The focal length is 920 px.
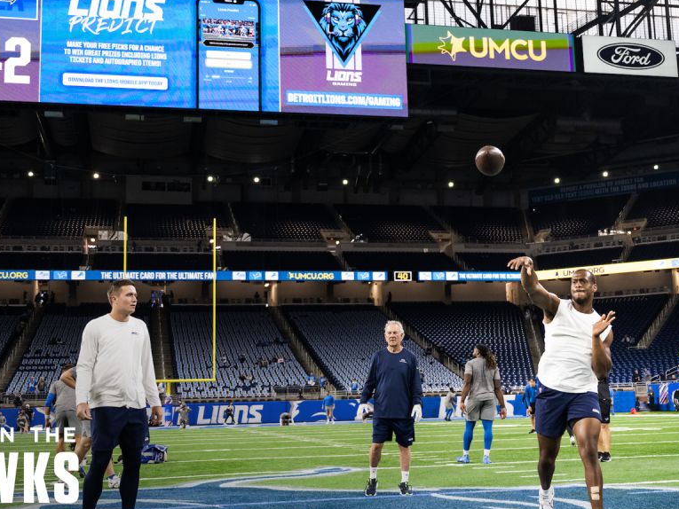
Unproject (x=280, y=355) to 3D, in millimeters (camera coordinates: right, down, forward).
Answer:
(-2904, 5015, 46106)

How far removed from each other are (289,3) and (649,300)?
31.4 metres

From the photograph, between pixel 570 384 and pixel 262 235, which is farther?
pixel 262 235

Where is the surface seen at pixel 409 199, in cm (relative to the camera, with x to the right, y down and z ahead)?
(451, -357, 5898)

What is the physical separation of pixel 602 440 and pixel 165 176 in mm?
43650

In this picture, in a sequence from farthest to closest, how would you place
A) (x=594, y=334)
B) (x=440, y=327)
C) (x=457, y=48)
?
1. (x=440, y=327)
2. (x=457, y=48)
3. (x=594, y=334)

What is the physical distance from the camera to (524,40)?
34.1 meters

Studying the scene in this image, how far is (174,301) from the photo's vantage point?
174 feet

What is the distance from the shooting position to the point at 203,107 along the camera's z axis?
2931cm

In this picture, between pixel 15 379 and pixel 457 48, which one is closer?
pixel 457 48

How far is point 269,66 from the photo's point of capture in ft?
97.5

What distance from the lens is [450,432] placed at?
2411 centimetres

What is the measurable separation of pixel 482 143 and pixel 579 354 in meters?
43.9

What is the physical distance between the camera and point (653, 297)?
52493mm

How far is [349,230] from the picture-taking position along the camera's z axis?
179ft

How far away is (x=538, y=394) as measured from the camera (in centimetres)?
729

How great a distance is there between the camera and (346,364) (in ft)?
148

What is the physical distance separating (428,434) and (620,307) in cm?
3328

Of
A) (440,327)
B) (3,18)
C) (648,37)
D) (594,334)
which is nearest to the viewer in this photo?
(594,334)

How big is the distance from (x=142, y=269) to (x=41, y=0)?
881 inches

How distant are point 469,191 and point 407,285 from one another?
25.9 feet

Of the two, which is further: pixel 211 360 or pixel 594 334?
pixel 211 360

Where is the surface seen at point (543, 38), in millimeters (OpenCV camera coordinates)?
(7682, -8133, 34262)
